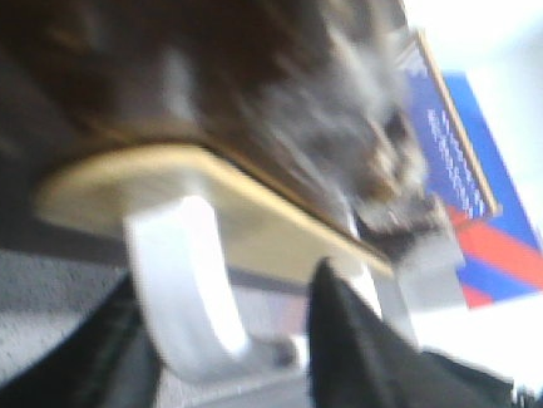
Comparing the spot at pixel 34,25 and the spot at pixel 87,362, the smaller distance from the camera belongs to the spot at pixel 34,25.
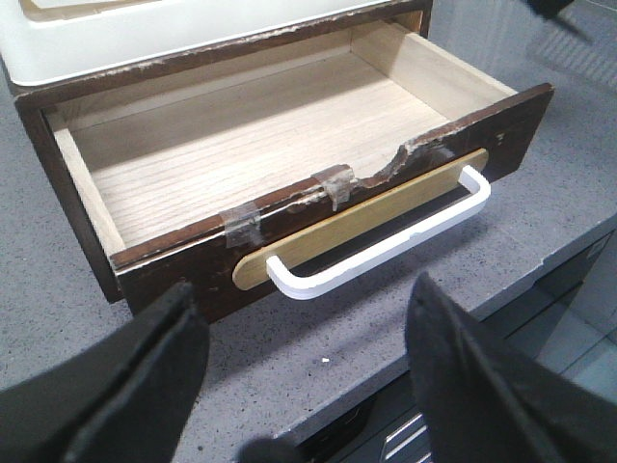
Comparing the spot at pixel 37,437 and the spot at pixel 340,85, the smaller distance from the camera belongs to the spot at pixel 37,437.
